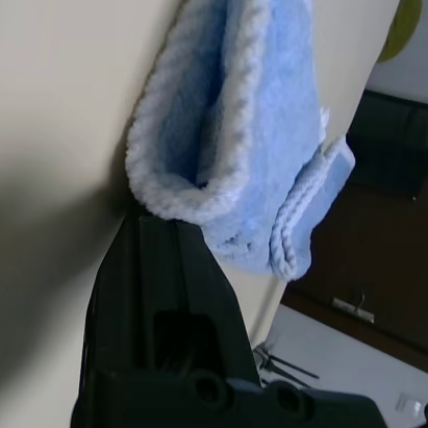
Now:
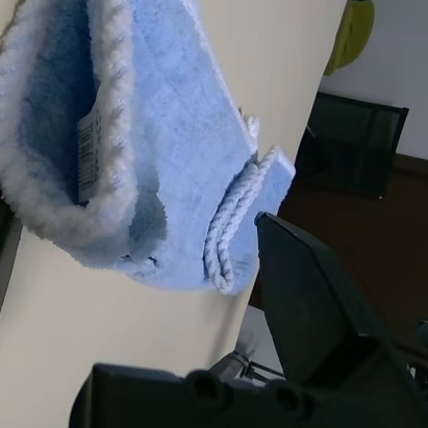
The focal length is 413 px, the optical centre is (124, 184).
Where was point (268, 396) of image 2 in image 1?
on the gripper
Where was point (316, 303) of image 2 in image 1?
on the gripper
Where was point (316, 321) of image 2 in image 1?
on the gripper
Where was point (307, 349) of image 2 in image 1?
on the gripper
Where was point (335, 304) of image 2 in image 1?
on the gripper
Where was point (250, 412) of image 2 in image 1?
on the gripper
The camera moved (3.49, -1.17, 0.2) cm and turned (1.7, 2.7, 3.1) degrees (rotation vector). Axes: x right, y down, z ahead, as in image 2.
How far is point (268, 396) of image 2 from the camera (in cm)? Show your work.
Match in image 1: it moves with the camera, so can't triangulate
Depth ≈ 6.3 cm
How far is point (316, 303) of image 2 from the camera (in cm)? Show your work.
Match in image 1: it moves with the camera, so can't triangulate
Depth ≈ 8.9 cm
